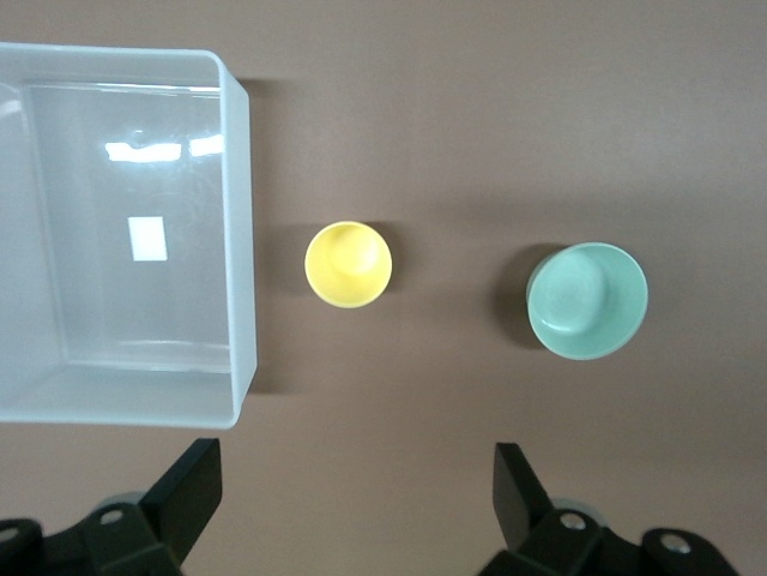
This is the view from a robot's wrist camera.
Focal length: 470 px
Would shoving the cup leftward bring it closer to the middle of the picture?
yes

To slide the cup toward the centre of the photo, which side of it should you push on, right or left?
right

